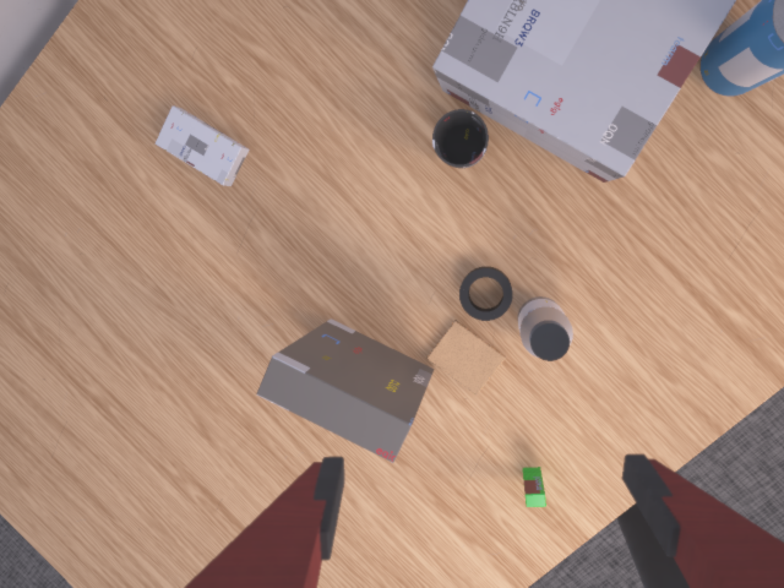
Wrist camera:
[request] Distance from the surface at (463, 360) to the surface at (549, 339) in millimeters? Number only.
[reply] 122
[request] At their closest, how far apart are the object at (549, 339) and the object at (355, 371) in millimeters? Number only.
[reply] 92
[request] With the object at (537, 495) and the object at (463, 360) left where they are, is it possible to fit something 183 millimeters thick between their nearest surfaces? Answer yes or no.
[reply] no
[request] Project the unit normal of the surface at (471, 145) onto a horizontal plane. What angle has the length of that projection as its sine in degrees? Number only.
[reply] 0
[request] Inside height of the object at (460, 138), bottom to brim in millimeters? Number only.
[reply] 45
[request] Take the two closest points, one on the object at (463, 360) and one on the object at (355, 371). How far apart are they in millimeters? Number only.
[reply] 5
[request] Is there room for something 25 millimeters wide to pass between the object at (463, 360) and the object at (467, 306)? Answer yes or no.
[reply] no
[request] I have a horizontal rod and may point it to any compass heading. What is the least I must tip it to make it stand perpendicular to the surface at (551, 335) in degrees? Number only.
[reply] 90
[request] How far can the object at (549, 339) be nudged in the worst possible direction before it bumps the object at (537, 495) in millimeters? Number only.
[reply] 126
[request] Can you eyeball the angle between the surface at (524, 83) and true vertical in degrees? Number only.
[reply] 90
